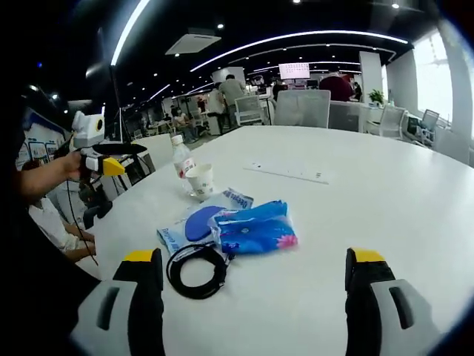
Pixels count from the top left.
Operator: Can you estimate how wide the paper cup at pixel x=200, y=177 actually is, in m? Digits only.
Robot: 0.064
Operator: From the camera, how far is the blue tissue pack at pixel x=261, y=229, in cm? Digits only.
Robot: 27.0
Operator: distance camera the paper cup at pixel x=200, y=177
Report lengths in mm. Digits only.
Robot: 387
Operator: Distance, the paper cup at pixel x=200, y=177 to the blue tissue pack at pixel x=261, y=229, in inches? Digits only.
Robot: 8.2
